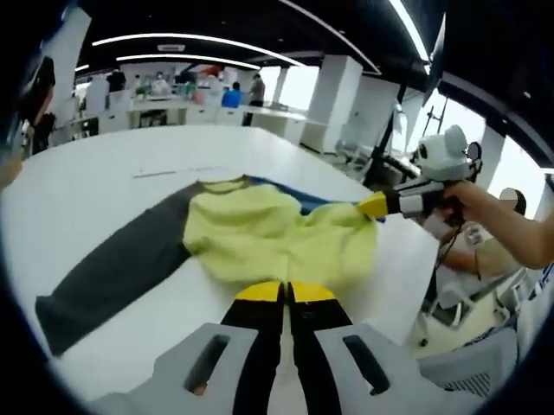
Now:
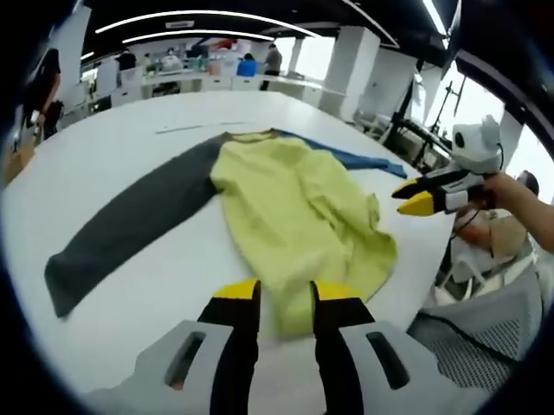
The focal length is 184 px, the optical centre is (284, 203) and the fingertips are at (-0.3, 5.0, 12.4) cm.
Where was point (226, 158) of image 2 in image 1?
[196, 214]
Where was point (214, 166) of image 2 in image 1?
[185, 224]
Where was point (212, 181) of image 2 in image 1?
[184, 244]
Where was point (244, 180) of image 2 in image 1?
[217, 237]
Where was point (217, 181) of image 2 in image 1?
[189, 244]
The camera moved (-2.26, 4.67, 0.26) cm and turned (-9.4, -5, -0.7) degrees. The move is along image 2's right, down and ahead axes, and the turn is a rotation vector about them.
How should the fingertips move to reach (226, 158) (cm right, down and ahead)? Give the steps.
Same point in image 1: (196, 214)
Lens distortion: too large to triangulate
Estimated depth: about 30.3 cm
Right of the camera: about -10.1 cm
Down from the camera: about -7.8 cm
Offset = (right, down, depth) - fingertips = (-10.1, -7.8, 30.3) - (-0.3, 5.0, 12.4) = (-9.8, -12.8, 17.9) cm
Between the fingers? no
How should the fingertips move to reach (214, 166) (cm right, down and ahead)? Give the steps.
Same point in image 1: (185, 224)
Lens distortion: too large to triangulate
Estimated depth: about 27.9 cm
Right of the camera: about -11.4 cm
Down from the camera: about -6.0 cm
Offset = (right, down, depth) - fingertips = (-11.4, -6.0, 27.9) - (-0.3, 5.0, 12.4) = (-11.1, -11.0, 15.5) cm
Between the fingers? no
